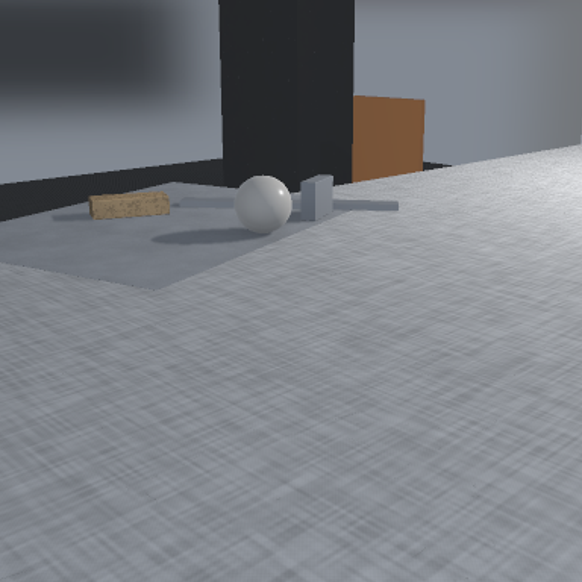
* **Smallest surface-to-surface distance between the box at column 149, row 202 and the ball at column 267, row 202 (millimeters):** 129 millimetres
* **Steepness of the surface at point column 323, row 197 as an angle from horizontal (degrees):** 90 deg
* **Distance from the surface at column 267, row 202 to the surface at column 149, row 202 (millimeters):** 201 millimetres
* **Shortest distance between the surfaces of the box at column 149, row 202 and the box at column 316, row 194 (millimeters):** 172 millimetres
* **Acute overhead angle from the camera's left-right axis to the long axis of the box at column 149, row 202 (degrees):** 21 deg
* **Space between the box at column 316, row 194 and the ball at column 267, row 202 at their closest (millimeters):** 47 millimetres
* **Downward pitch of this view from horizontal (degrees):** 18 deg
